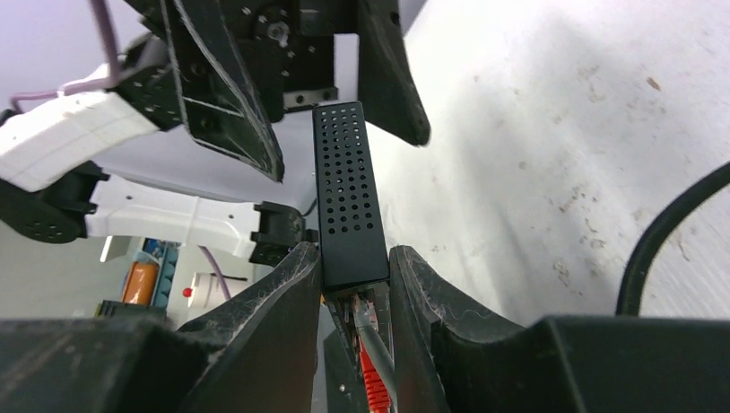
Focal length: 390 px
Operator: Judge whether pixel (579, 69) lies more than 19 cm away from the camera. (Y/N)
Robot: Y
